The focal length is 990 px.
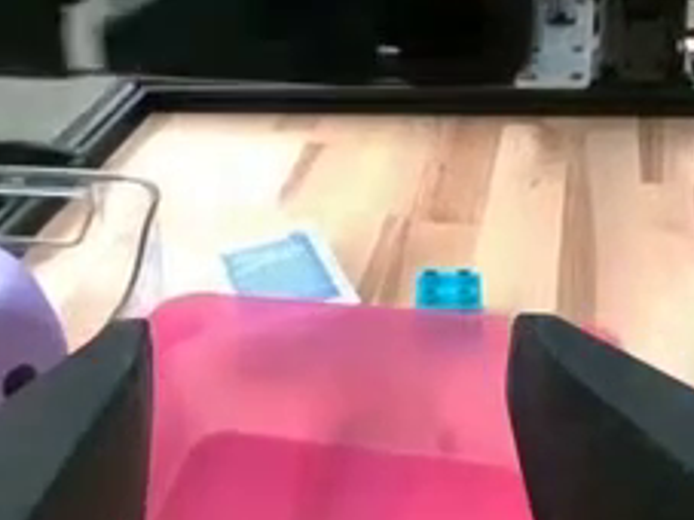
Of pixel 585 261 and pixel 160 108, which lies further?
pixel 160 108

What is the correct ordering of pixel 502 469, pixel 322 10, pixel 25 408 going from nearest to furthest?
pixel 25 408 < pixel 322 10 < pixel 502 469

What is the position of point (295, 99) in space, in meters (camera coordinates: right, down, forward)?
(-0.040, -0.120, 0.730)

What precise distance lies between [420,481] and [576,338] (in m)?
0.32

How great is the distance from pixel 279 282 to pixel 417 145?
7.95 inches

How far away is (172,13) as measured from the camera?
0.20 m

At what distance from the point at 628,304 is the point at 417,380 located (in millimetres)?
148

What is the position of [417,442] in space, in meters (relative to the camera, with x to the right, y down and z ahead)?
(0.027, 0.074, 0.421)

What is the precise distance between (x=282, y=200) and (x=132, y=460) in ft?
1.76

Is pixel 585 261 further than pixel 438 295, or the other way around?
pixel 585 261

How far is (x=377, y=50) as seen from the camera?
0.786 feet

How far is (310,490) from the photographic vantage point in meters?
0.41

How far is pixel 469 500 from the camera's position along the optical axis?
1.310ft

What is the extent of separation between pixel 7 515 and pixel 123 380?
0.082ft

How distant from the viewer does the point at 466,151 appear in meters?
0.66

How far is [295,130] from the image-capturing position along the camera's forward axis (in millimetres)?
713

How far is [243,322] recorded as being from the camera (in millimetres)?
413

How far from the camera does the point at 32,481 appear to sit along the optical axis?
2.66 inches

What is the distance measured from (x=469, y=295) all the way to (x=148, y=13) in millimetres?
311

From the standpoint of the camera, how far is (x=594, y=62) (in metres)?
0.70

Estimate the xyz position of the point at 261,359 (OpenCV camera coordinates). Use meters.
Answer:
(-0.037, 0.041, 0.419)

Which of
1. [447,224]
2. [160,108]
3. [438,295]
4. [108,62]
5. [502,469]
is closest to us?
[108,62]

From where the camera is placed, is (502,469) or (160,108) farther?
(160,108)
